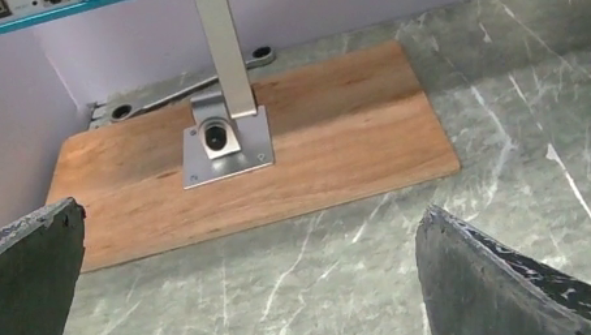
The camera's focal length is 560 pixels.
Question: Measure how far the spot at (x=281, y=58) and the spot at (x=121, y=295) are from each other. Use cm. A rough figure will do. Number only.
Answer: 37

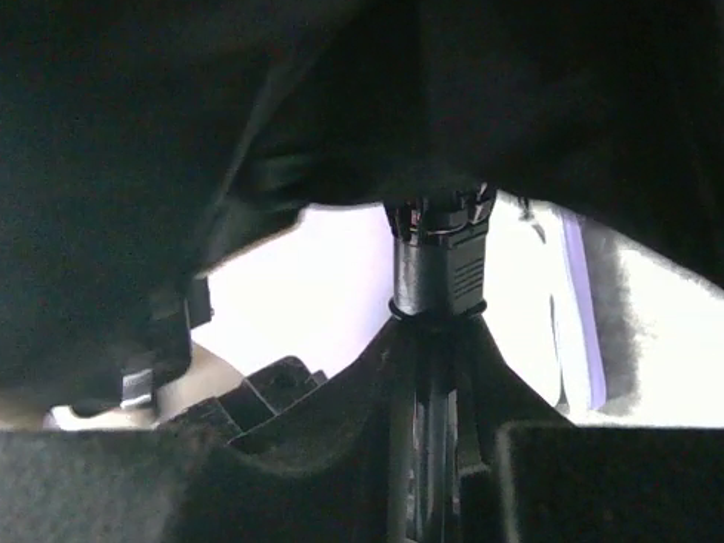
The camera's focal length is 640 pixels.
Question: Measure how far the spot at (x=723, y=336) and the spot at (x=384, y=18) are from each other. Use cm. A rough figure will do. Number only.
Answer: 43

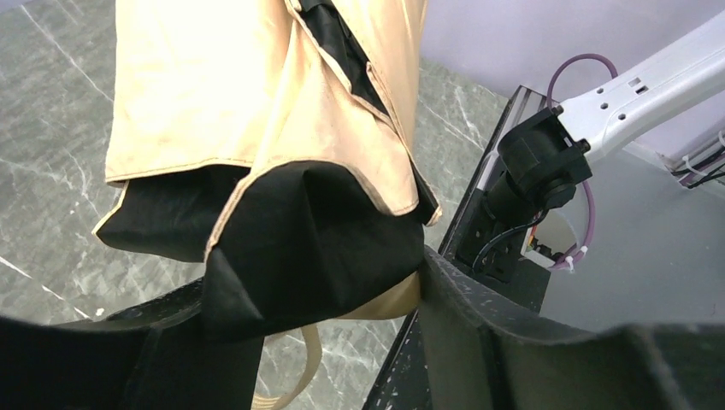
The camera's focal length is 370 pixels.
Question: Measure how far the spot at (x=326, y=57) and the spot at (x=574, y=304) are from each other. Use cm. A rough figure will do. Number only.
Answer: 45

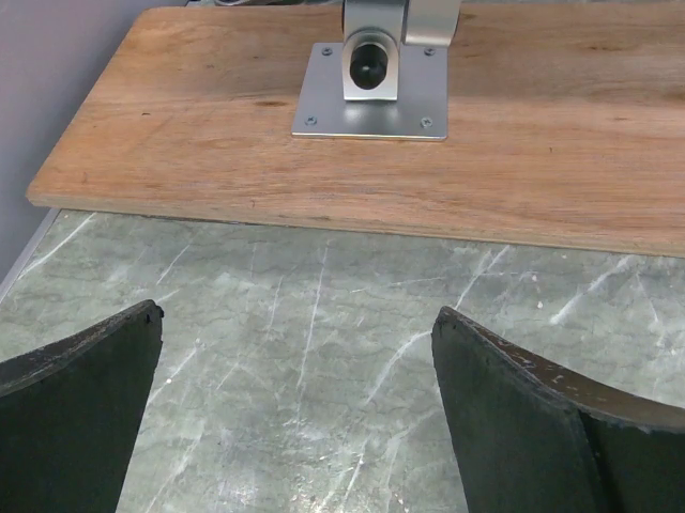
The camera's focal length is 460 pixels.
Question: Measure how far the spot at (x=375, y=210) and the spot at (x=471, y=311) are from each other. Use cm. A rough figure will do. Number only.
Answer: 8

